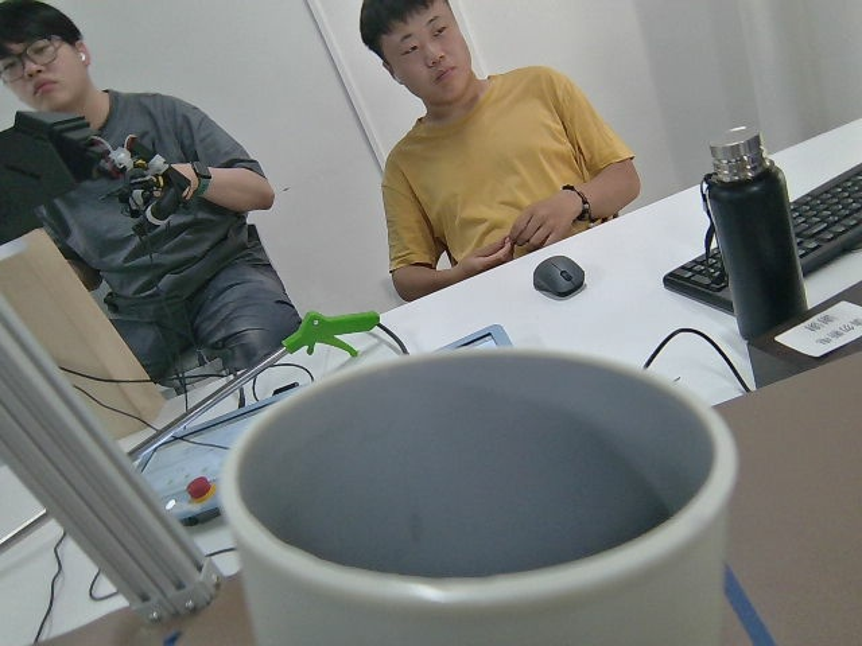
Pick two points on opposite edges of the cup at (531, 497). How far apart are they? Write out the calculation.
Physical size ≈ 8.8 cm
Edges: (222, 497), (727, 497)
Size in pixels = 727 - 222 = 505 px
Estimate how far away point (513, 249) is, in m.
1.21
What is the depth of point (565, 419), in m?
0.14
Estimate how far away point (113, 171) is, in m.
1.03
